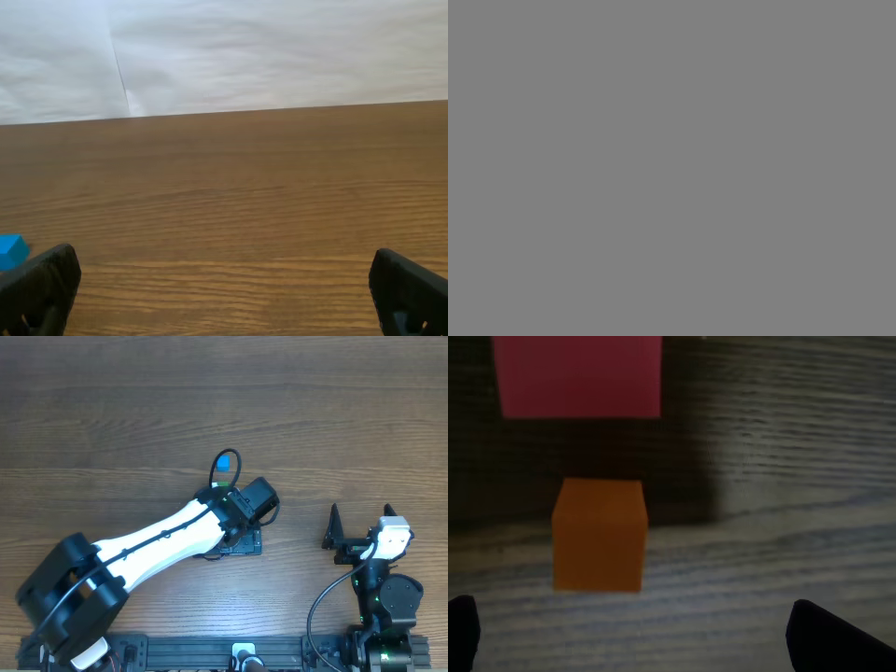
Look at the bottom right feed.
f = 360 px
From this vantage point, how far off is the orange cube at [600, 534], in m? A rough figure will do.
0.10 m
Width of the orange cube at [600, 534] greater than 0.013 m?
yes
